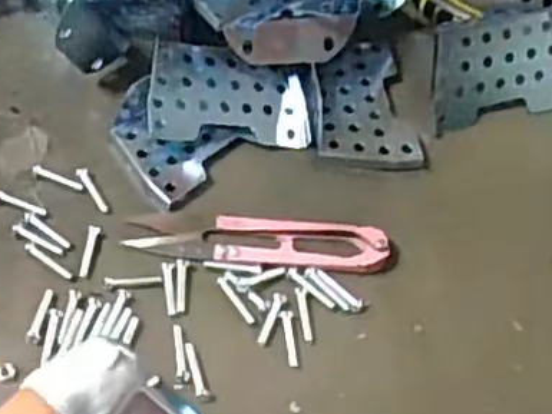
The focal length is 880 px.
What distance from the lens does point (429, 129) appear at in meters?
0.403

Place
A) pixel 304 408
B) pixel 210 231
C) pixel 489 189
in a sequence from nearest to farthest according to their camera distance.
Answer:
pixel 304 408 → pixel 210 231 → pixel 489 189

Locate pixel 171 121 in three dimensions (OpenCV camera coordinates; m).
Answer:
(-0.043, -0.035, 0.364)

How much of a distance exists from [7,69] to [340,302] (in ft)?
0.605

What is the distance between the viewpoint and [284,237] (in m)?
0.356

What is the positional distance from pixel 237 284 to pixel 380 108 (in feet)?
0.368

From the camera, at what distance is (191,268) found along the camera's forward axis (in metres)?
0.343

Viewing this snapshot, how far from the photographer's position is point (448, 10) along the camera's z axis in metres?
0.430

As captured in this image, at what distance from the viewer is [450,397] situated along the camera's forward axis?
1.079ft

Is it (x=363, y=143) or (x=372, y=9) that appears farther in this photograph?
(x=372, y=9)

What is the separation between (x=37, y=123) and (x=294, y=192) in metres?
0.115

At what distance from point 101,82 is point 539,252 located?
0.668 ft

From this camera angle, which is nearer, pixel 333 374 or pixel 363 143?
pixel 333 374

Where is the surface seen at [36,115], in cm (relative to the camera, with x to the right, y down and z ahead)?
(-10.5, -4.0, 38.0)

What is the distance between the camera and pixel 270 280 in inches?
13.54

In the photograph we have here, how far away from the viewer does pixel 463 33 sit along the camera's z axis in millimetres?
406

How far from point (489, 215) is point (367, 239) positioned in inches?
2.41

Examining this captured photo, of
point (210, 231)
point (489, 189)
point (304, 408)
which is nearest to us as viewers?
point (304, 408)

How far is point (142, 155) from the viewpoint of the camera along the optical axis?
369mm

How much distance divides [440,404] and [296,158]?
122 mm

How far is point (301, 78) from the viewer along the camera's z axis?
0.393 m

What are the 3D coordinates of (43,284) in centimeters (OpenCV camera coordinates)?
(-8.9, 3.0, 32.9)

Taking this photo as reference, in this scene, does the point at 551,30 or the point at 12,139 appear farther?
the point at 551,30
